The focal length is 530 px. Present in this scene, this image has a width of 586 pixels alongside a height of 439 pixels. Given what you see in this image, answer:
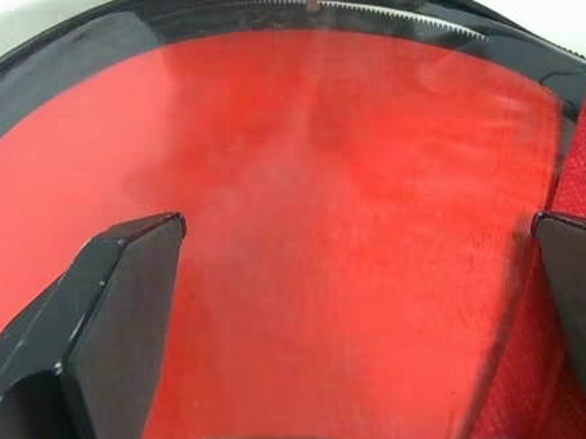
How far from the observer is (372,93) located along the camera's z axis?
130 mm

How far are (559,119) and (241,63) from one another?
0.264ft

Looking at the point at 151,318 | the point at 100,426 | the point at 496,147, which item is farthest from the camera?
the point at 496,147

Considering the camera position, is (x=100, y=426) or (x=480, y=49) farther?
(x=480, y=49)

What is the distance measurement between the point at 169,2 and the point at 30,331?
4.79 inches

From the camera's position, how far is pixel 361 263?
0.108m

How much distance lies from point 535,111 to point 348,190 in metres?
0.046

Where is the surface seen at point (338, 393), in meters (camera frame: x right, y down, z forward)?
(0.008, 0.031, 0.096)

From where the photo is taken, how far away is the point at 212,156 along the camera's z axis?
12.9 cm

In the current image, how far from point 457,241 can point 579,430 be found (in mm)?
39

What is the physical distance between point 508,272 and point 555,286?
10 millimetres

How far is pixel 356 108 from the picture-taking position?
0.424ft

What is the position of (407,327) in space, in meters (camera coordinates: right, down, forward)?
(0.021, 0.020, 0.100)

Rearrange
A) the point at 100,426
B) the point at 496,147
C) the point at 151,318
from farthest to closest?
the point at 496,147 > the point at 151,318 > the point at 100,426

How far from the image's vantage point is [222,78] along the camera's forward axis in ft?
0.465

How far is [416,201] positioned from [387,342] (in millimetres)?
31

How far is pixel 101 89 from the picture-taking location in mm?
148

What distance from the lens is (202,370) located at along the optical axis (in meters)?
0.102

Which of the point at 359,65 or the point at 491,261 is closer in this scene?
the point at 491,261

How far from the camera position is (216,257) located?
4.49 inches

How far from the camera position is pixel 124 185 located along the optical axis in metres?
0.130

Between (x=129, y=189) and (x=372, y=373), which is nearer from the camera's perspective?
(x=372, y=373)

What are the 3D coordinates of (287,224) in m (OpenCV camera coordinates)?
(-0.001, 0.001, 0.115)
